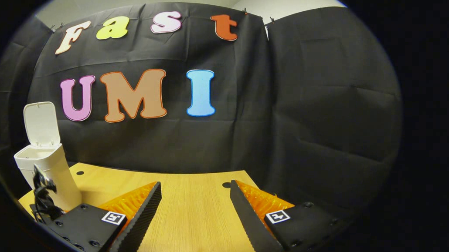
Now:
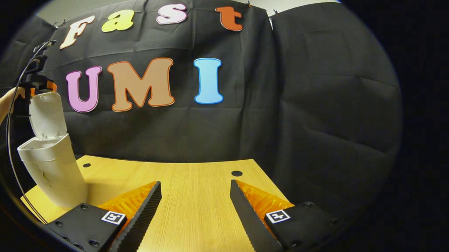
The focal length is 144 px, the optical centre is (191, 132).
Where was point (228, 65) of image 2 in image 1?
[221, 77]
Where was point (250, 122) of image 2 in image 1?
[242, 134]
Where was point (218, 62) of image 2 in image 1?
[211, 74]
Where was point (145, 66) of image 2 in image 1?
[138, 77]
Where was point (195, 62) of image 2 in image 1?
[188, 74]
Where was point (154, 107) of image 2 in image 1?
[146, 118]
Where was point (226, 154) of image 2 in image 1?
[217, 166]
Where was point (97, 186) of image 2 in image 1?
[90, 194]
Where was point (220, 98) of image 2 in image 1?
[212, 110]
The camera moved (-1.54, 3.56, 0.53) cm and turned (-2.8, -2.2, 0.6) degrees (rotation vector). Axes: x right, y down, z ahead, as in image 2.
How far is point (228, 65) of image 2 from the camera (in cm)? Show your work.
Match in image 1: (221, 77)
Lens distortion: too large to triangulate
Estimated depth ≈ 70.6 cm
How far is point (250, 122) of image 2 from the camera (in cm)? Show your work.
Match in image 1: (242, 134)
Lens distortion: small
Corrected for the turn = (242, 134) rotated by (2.8, 2.2, -0.6) degrees = (248, 126)
Shift in y = 126 − 122 = 4 px, too small to triangulate
Estimated depth ≈ 79.0 cm
